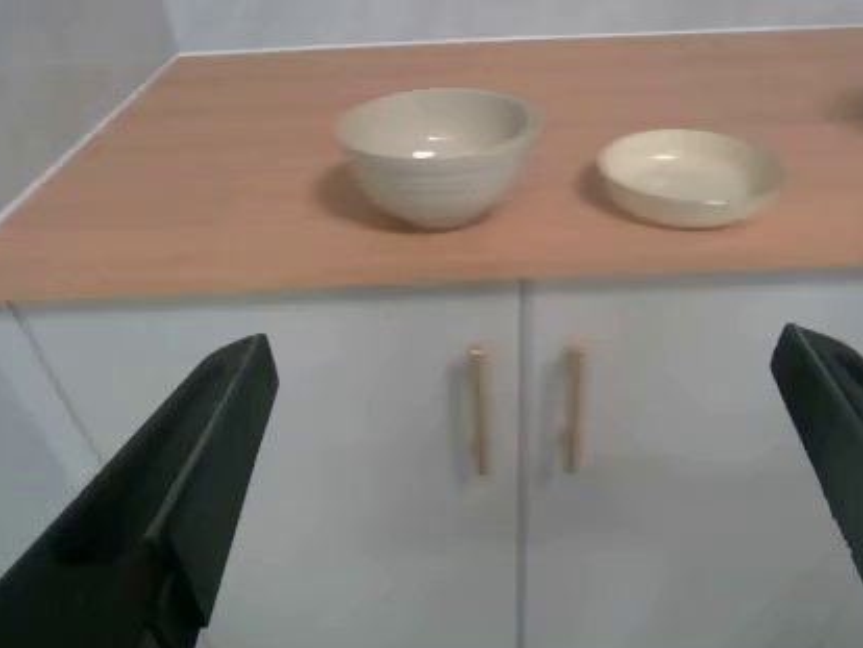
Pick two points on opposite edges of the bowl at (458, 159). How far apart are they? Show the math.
Actual span ≈ 12.2 cm
Edge pixels: (349, 159), (526, 159)
Span in the image = 526 − 349 = 177 px
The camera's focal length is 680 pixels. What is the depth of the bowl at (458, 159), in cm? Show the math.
Distance from the camera = focal length × actual span / span in the image = 680 × 12.2 / 177 = 46.9 cm
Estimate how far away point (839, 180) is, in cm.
59.0
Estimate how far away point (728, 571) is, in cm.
77.8
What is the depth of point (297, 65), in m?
0.85
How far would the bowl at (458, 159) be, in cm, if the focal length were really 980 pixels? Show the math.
Distance from the camera = focal length × actual span / span in the image = 980 × 12.2 / 177 = 67.5 cm
